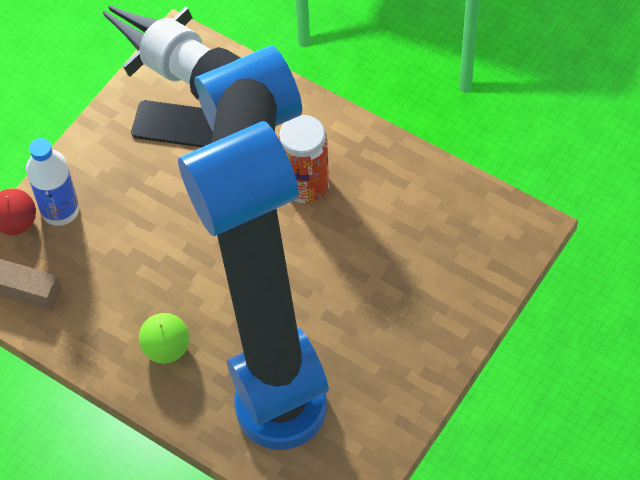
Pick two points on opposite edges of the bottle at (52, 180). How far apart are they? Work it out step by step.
Real size ≈ 5.7 cm
Edge pixels: (32, 187), (70, 175)
Size in pixels = √((70 − 32)² + (187 − 175)²) = 40 px
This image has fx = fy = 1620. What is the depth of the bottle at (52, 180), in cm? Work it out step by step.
Distance from the camera = focal length × real size ÷ size in pixels = 1620 × 5.7 ÷ 40 = 230.8 cm
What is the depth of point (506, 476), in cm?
311.9
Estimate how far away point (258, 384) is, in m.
2.10
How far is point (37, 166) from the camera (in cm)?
228.5
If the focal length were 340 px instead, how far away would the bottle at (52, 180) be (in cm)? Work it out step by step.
Distance from the camera = focal length × real size ÷ size in pixels = 340 × 5.7 ÷ 40 = 48.5 cm
